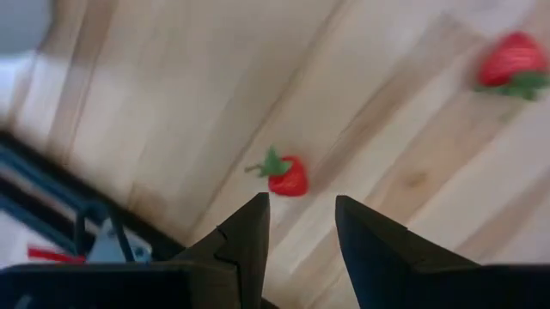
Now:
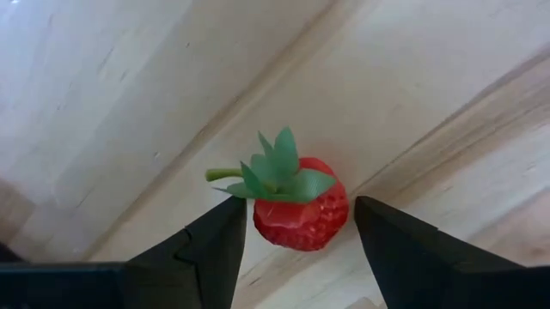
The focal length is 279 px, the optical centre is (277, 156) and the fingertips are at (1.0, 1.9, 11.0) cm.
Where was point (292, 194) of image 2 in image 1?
[278, 172]
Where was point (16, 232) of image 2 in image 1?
[160, 217]
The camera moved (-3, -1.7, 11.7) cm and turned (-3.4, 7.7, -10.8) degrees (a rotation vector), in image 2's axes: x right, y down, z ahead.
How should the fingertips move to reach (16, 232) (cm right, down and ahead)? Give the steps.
Same point in image 1: (160, 217)
Lens distortion: small
Without the rotation = (160, 217) rotated by (3.4, -7.7, 10.8) degrees = (106, 176)
Parallax in x = 106 − 16 = 90 px
Pixels from centre = 106 − 277 = -171 px
Depth = (focal length × move right − pixels from centre × move ahead) ÷ parallax = (279 × (-3) − (-171) × 11.7) ÷ 90 = (-837 − (-2000.7)) ÷ 90 = 1163.7 ÷ 90 = 12.9 cm
Right of the camera = (x − centre x) × depth ÷ focal length = (16 − 277) × 12.9 ÷ 279 = -12.1 cm
Down from the camera = (y − centre y) × depth ÷ focal length = (232 − 156) × 12.9 ÷ 279 = 3.5 cm
From the fingertips = (right, down, depth) − fingertips = (-12.1, 3.5, 12.9) − (1.0, 1.9, 11.0) = (-13.1, 1.6, 1.9) cm
Between the fingers? no
